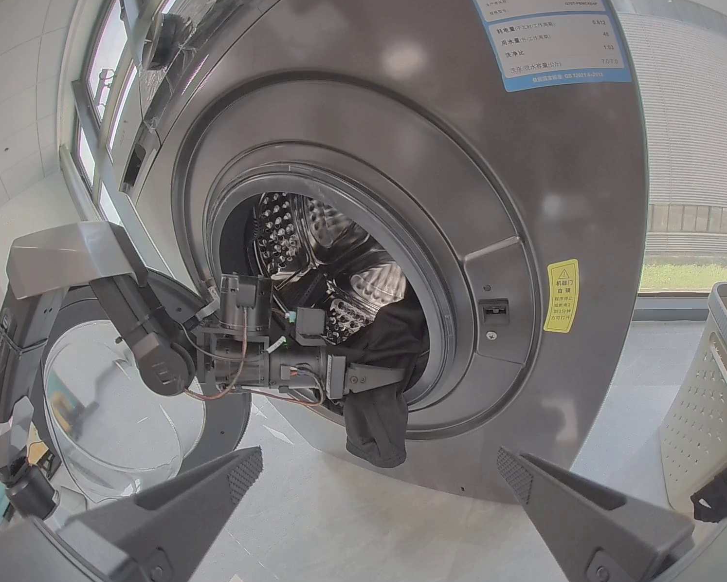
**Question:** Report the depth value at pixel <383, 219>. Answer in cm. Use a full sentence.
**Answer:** The camera is separated from pixel <383, 219> by 17.2 centimeters.

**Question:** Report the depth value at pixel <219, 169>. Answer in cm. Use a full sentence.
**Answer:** The camera is separated from pixel <219, 169> by 22.3 centimeters.

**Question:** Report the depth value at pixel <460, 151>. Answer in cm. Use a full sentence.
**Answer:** The camera is separated from pixel <460, 151> by 12.5 centimeters.

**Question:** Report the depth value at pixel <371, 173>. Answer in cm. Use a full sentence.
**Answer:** The camera is separated from pixel <371, 173> by 16.2 centimeters.

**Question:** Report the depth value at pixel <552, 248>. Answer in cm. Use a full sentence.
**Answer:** The camera is separated from pixel <552, 248> by 12.3 centimeters.

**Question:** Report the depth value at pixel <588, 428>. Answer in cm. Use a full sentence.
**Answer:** The camera is separated from pixel <588, 428> by 16.9 centimeters.

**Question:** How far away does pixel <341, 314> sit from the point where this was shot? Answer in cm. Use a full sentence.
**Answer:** Relative to the camera, pixel <341, 314> sits at a depth of 62.5 centimeters.

